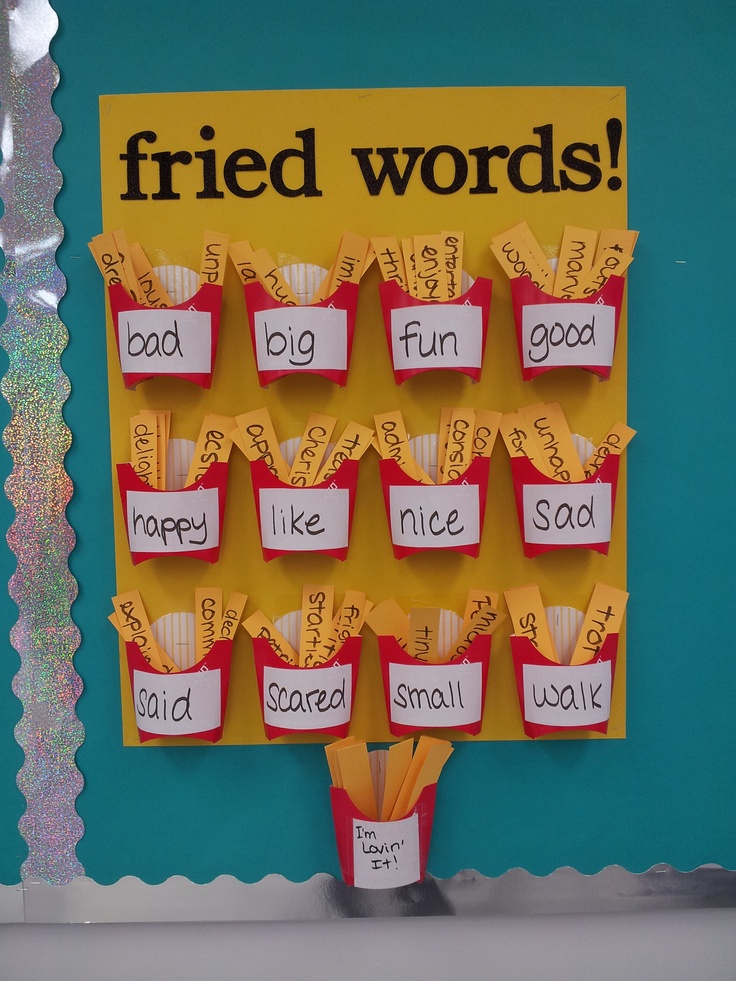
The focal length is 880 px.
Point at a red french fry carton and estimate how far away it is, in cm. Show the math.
Position in the image: (302, 334)
Edge pixels: (250, 333), (352, 335)
Size in pixels = √((352 - 250)² + (335 - 333)²) = 102 px
Physical size ≈ 11.1 cm
Distance from the camera = focal length · physical size / size in pixels = 880 · 11.1 / 102 = 95.8 cm
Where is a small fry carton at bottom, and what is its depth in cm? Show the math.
Position in the image: (434, 688)
Edge pixels: (383, 689), (485, 688)
Size in pixels = √((485 - 383)² + (689 - 688)²) = 102 px
Physical size ≈ 11.4 cm
Distance from the camera = focal length · physical size / size in pixels = 880 · 11.4 / 102 = 98.4 cm
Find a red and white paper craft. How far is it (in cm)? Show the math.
Position in the image: (566, 328)
Edge pixels: (516, 330), (617, 326)
Size in pixels = √((617 - 516)² + (330 - 326)²) = 101 px
Physical size ≈ 11.0 cm
Distance from the camera = focal length · physical size / size in pixels = 880 · 11.0 / 101 = 95.8 cm
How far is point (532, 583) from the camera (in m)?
1.035
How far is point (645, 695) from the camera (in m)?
1.051
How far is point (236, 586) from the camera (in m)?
1.037
